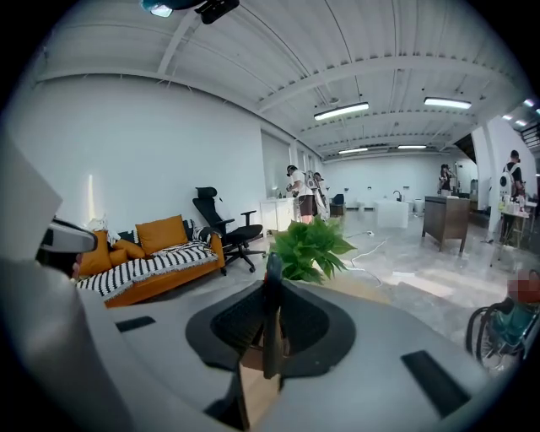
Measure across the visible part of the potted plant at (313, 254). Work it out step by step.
True span ≈ 16.6 cm
Endpoints: (293, 221), (328, 278)
Span in the image = sqrt((328 - 293)^2 + (278 - 221)^2) = 67 px
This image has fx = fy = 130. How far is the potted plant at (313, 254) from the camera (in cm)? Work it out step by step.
Distance = focal length * true span / span in the image = 130 * 16.6 / 67 = 32.2 cm
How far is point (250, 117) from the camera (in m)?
2.302
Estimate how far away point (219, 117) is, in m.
1.766
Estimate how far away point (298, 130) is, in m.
3.522
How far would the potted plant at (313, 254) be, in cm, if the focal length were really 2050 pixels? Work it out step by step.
Distance = focal length * true span / span in the image = 2050 * 16.6 / 67 = 507.9 cm
